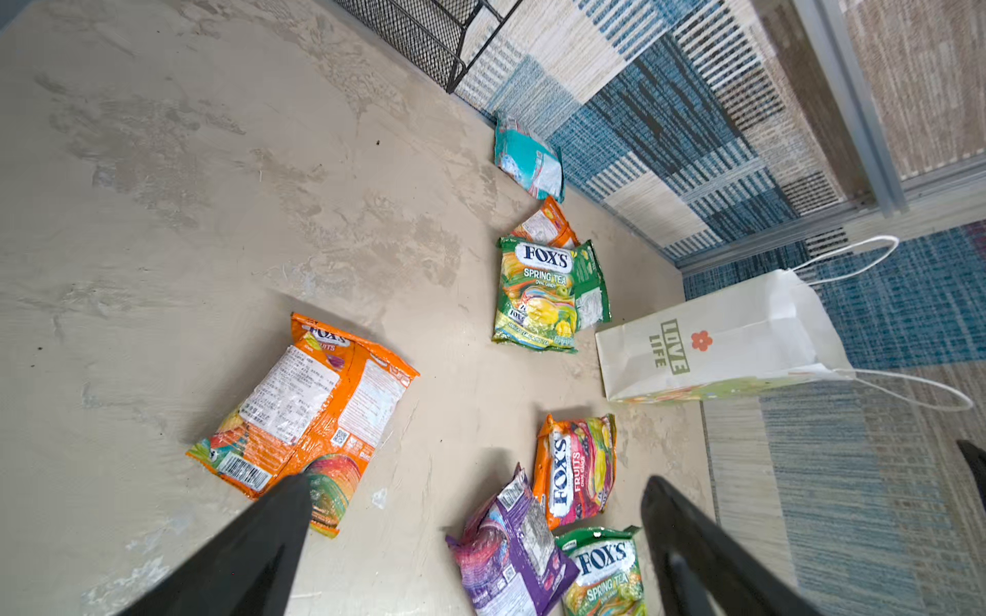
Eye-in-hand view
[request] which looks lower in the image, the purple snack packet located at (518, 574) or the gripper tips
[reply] The purple snack packet located at (518, 574) is lower in the image.
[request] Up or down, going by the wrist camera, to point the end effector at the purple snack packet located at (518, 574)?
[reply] In the picture, down.
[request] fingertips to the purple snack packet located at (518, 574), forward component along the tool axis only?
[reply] Approx. 135 mm.
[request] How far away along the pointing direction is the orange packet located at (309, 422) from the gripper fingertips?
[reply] It's 143 mm.
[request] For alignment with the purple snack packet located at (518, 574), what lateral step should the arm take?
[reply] Approximately 43 mm to the right.
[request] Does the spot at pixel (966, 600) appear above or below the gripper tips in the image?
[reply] In the image, the spot at pixel (966, 600) is below the gripper tips.
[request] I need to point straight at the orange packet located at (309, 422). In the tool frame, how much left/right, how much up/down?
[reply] It's 134 mm to the left and 119 mm down in the gripper's frame.
